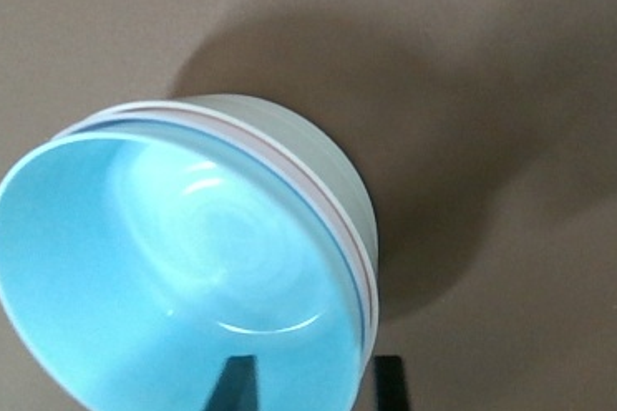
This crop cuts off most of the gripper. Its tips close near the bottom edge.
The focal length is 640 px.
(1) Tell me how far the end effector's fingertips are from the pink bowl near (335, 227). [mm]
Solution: 45 millimeters.
